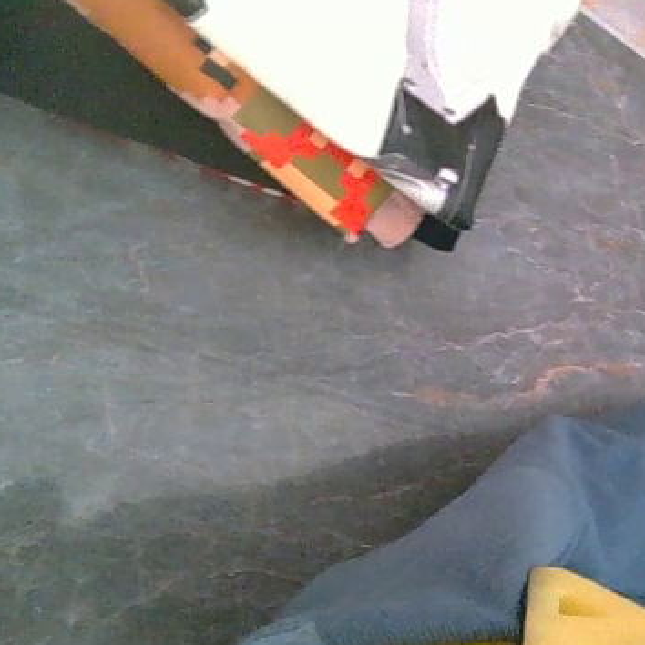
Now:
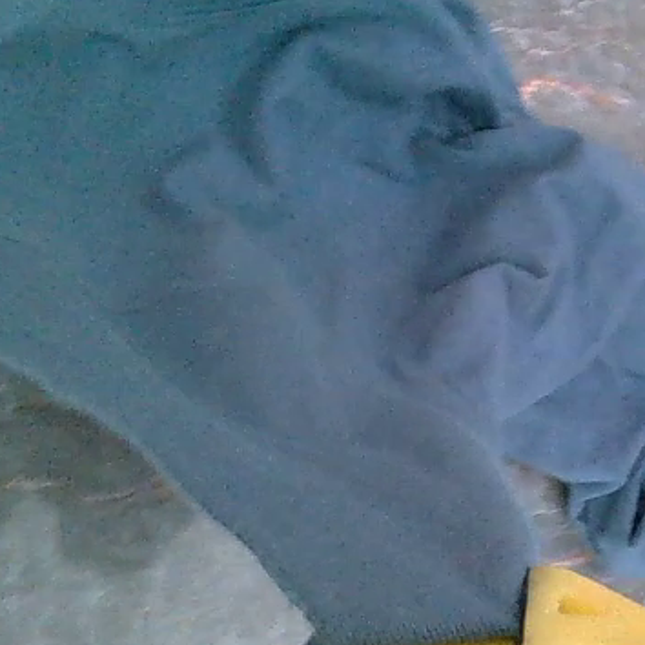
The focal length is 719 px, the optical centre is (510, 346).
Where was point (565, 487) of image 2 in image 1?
out of view
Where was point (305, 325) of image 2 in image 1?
out of view
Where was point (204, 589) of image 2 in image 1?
out of view
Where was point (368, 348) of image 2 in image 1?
out of view
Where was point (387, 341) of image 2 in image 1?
out of view
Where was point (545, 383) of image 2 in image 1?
out of view
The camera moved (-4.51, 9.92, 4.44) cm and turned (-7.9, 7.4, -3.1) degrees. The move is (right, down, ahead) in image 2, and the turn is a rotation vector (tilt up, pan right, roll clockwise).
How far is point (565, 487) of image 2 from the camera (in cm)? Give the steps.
Same point in image 1: out of view, so can't triangulate
Depth by eye ~ 39.3 cm
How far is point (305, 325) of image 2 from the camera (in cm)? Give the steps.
Same point in image 1: out of view, so can't triangulate
Depth by eye ~ 25.1 cm
